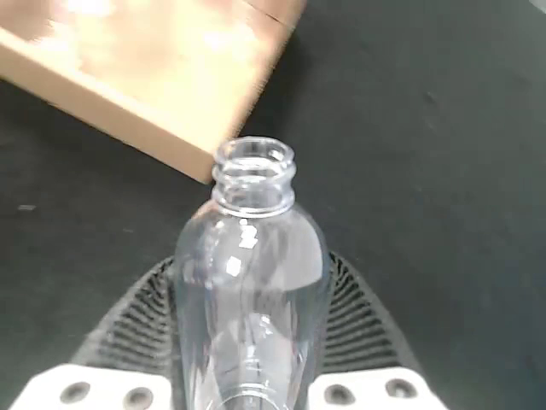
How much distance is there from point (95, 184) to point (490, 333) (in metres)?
0.272

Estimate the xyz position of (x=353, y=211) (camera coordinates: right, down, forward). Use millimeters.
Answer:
(58, 7, 262)

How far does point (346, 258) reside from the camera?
0.252m

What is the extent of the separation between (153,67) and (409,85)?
0.189m

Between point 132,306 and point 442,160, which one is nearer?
point 132,306

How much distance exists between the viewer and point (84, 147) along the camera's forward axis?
0.230m

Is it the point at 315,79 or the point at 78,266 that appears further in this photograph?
the point at 315,79

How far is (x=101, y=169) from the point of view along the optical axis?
229mm

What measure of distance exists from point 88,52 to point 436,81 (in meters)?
0.253

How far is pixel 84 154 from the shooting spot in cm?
22.9

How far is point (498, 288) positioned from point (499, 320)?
0.022 m

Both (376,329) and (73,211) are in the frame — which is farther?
(73,211)

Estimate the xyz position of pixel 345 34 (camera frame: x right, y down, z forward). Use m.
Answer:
(0.060, -0.127, 0.297)

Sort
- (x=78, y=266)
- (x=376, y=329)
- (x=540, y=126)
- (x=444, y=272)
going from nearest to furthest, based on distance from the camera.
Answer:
(x=376, y=329)
(x=78, y=266)
(x=444, y=272)
(x=540, y=126)

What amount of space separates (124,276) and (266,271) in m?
0.141

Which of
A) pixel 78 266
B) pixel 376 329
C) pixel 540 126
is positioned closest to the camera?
pixel 376 329

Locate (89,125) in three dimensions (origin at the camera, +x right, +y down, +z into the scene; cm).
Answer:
(-10.7, -4.6, 23.4)

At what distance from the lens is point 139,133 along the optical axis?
0.725 ft

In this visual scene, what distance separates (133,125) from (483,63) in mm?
285

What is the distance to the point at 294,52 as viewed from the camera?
281 millimetres

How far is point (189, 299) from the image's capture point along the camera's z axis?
0.348 feet

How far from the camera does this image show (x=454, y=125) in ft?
0.986

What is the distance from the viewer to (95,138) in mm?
233
